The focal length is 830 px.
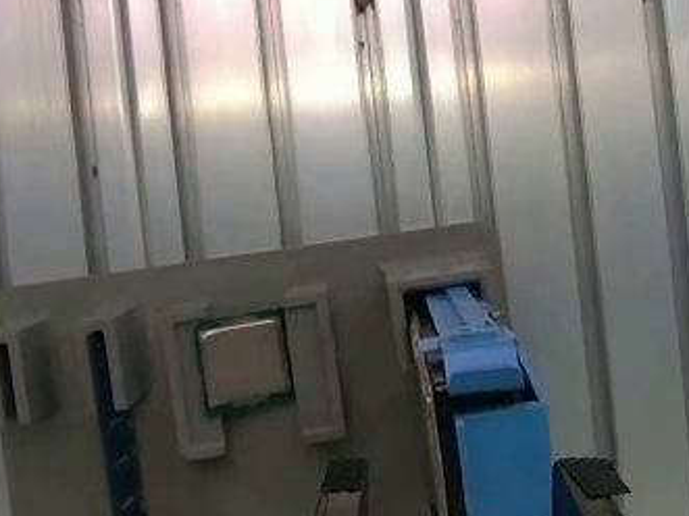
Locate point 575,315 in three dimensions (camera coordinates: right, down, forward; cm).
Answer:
(9.6, 2.3, 33.9)

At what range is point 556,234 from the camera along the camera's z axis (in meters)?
0.337

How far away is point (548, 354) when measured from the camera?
13.43 inches

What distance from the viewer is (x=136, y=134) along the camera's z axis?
34.4 centimetres

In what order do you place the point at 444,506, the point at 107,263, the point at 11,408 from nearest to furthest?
1. the point at 444,506
2. the point at 11,408
3. the point at 107,263

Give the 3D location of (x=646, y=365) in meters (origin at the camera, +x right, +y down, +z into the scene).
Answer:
(0.126, 0.045, 0.340)

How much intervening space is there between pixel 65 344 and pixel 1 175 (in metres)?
0.074

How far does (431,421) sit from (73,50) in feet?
0.771

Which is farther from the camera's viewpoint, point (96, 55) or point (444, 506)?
point (96, 55)

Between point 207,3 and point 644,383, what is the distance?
0.787ft

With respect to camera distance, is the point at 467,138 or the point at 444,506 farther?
the point at 467,138

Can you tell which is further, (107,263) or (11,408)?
(107,263)

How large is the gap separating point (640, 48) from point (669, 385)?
0.141m

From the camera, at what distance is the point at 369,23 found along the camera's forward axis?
341mm

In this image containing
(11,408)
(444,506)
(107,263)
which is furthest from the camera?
(107,263)

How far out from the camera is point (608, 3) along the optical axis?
1.079 feet

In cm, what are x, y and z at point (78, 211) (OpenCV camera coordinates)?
(-10.8, -2.0, 34.6)

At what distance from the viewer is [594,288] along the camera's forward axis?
0.340 metres

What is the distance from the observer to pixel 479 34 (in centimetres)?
33.2

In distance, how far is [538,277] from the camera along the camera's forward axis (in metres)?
0.339

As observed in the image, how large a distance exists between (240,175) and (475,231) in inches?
3.88

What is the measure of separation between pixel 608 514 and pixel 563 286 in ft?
0.713

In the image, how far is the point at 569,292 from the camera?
33.9 centimetres
